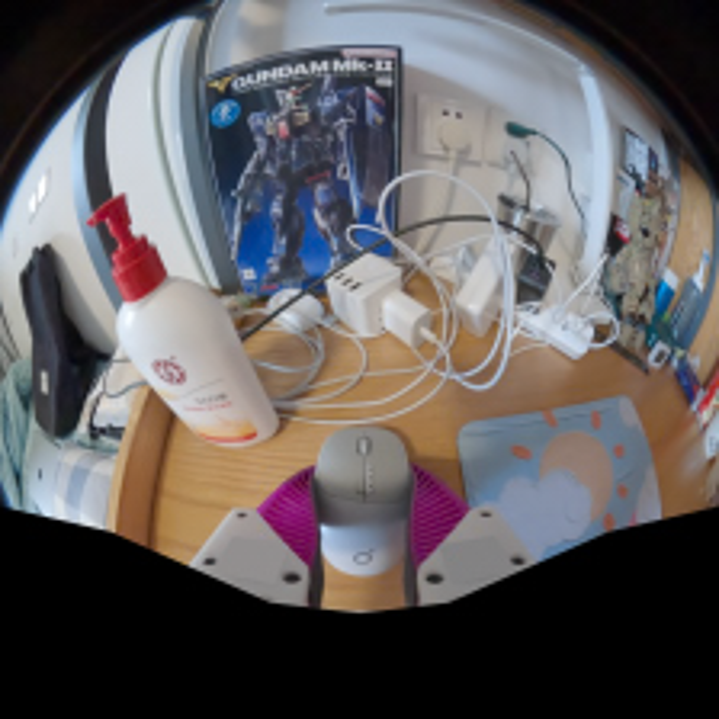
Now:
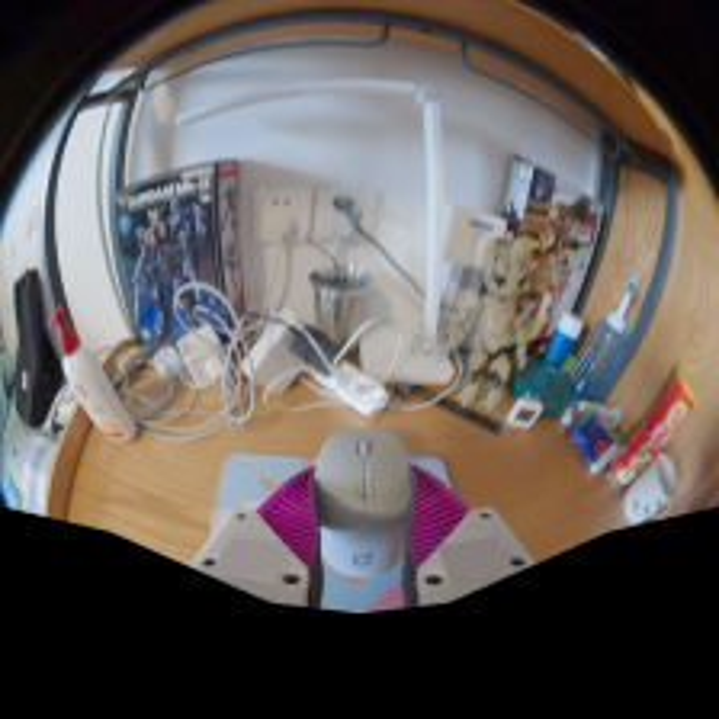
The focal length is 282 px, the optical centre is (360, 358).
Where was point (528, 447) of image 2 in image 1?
[663, 386]
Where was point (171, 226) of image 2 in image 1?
[322, 110]
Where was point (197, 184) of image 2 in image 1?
[370, 64]
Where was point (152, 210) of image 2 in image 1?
[285, 89]
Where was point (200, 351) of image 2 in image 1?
[379, 283]
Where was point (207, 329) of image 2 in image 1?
[370, 257]
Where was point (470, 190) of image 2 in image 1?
[603, 147]
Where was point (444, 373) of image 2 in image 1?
[606, 314]
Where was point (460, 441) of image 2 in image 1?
[632, 380]
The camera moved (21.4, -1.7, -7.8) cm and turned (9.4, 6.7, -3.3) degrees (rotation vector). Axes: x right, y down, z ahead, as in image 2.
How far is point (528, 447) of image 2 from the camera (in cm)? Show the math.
Match in image 1: (663, 386)
Lens distortion: too large to triangulate
Depth ≈ 34.7 cm
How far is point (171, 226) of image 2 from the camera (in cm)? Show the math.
Match in image 1: (322, 110)
Lens distortion: too large to triangulate
Depth ≈ 28.7 cm
